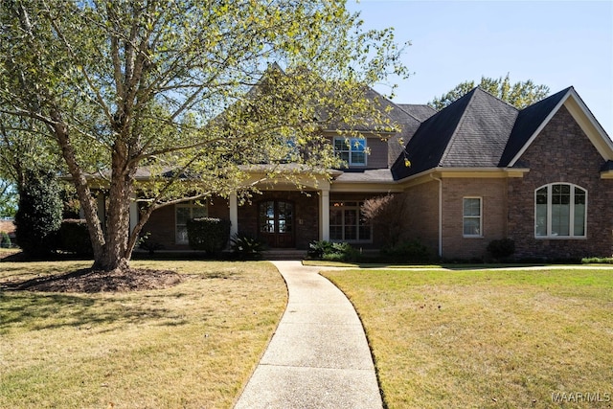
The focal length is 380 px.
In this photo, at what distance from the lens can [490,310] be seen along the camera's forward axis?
6523mm

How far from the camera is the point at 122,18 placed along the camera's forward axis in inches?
284

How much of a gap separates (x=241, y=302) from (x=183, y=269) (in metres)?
5.32

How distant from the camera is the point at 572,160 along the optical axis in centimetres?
1512

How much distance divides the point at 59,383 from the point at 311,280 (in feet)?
22.0

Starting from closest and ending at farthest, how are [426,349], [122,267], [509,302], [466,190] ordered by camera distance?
1. [426,349]
2. [509,302]
3. [122,267]
4. [466,190]

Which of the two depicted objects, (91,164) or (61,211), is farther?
(61,211)

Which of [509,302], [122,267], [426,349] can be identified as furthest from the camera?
[122,267]

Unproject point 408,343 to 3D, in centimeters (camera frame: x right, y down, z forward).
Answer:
(133, 181, 502)

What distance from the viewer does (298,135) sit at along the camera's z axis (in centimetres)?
817

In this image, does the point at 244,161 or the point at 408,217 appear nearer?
the point at 244,161

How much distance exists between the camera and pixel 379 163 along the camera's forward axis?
19500 mm

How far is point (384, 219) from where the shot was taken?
15703 millimetres

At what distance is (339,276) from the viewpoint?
1044cm

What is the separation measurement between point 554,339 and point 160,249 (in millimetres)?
15837

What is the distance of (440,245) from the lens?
593 inches

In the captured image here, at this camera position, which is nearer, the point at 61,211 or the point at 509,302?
the point at 509,302

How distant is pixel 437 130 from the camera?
18.4 meters

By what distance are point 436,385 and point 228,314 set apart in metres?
3.64

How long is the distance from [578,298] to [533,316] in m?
2.18

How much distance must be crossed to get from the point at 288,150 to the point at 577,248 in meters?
12.3

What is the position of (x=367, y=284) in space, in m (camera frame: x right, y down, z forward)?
(1.46, 1.91, 9.25)

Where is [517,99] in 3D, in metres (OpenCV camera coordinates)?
(19.80, -9.88, 36.09)
